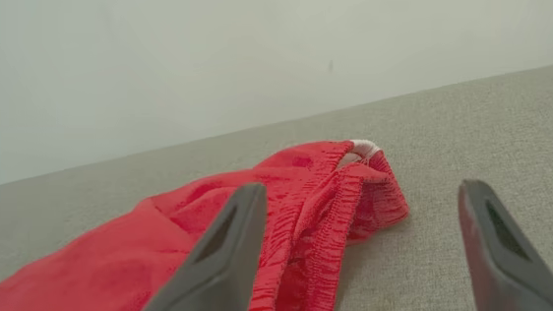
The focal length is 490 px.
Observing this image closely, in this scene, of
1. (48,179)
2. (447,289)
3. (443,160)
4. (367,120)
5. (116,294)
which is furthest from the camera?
(48,179)

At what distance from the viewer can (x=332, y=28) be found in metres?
0.605

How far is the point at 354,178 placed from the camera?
257mm

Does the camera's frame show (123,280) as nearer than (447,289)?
No

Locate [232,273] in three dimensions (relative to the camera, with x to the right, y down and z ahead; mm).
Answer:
(-8, 22, 94)

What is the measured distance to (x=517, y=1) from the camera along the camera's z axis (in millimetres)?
541

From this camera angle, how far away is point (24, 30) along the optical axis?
2.227 feet

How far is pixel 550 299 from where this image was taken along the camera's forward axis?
0.227ft

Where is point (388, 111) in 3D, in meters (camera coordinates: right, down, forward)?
(0.110, -0.044, 0.471)

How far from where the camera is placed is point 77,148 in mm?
735

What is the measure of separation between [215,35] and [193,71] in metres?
0.056

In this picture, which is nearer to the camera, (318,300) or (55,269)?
(318,300)

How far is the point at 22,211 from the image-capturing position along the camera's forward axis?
0.502m

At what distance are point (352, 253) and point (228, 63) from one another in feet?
1.377

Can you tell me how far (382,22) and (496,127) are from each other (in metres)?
0.263

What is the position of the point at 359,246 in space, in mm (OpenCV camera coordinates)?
(50, 55, 284)

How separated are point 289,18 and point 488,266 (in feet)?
1.843

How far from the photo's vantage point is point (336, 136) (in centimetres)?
44.1

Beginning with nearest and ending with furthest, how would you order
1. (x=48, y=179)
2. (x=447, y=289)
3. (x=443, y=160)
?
(x=447, y=289)
(x=443, y=160)
(x=48, y=179)

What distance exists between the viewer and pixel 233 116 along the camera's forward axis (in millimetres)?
678

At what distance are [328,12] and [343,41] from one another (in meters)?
0.040

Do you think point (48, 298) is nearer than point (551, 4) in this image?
Yes

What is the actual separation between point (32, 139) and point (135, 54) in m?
0.201
